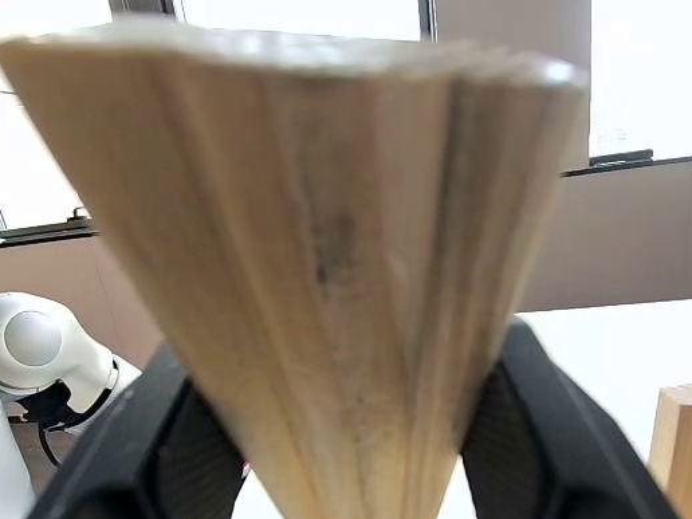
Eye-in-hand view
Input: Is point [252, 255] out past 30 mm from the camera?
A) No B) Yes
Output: B
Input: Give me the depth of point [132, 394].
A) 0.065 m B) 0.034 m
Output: A
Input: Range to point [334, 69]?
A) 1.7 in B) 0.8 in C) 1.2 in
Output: A
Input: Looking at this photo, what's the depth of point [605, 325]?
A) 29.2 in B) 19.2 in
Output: A
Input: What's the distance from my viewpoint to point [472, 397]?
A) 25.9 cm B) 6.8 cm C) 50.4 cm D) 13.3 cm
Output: B
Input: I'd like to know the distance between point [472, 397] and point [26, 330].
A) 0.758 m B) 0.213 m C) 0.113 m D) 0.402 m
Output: D
